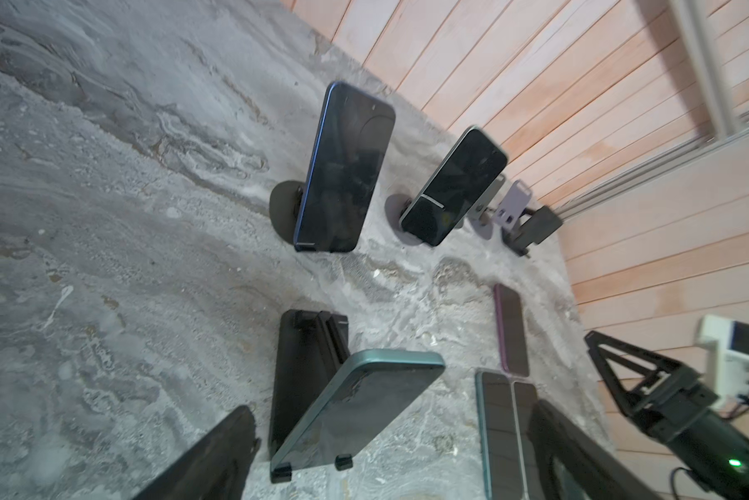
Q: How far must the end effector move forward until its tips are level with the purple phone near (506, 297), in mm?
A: Around 348 millimetres
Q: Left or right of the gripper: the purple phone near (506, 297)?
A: Right
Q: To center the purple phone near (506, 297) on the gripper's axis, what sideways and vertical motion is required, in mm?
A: Right: 202 millimetres; down: 198 millimetres
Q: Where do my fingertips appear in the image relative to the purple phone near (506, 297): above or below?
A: Below
